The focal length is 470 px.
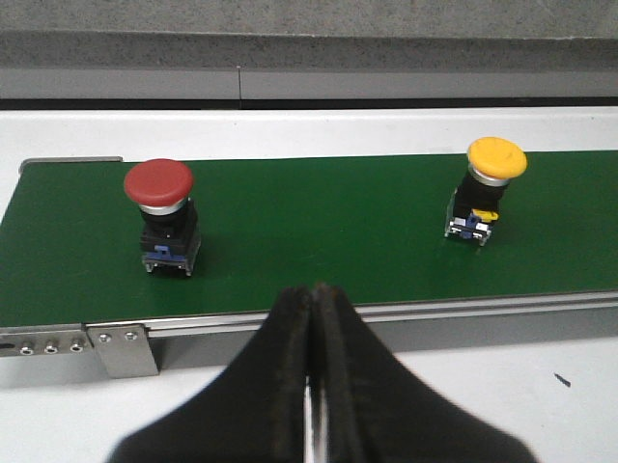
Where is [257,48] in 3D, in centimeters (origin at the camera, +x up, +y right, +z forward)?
(17.0, -5.5, 49.9)

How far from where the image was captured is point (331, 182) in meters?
0.39

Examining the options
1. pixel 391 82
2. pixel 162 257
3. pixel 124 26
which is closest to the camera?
pixel 162 257

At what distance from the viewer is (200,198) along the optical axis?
0.37m

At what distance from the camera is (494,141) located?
1.056ft

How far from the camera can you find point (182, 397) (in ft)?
1.08

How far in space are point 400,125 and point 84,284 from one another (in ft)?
1.26

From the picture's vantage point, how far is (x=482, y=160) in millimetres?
309

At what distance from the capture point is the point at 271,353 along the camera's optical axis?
0.08m

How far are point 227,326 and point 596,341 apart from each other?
29.4cm

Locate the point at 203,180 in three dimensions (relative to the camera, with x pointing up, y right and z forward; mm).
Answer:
(23, -85, 381)

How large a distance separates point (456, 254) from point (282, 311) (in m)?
0.27

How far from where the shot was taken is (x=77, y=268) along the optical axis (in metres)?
0.32

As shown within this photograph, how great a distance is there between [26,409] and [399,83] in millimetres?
473

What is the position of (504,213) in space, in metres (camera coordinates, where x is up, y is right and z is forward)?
(-0.003, 0.154, 0.375)

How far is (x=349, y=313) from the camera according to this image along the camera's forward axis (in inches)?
3.97

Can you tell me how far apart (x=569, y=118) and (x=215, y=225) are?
475 mm

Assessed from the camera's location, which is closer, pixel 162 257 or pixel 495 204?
pixel 162 257

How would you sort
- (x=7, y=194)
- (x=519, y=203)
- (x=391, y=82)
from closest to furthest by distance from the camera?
1. (x=519, y=203)
2. (x=7, y=194)
3. (x=391, y=82)

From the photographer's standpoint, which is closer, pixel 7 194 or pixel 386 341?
pixel 386 341

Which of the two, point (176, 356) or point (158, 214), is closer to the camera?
point (158, 214)

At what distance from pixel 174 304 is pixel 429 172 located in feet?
0.76

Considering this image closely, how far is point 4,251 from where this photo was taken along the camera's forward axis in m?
0.32
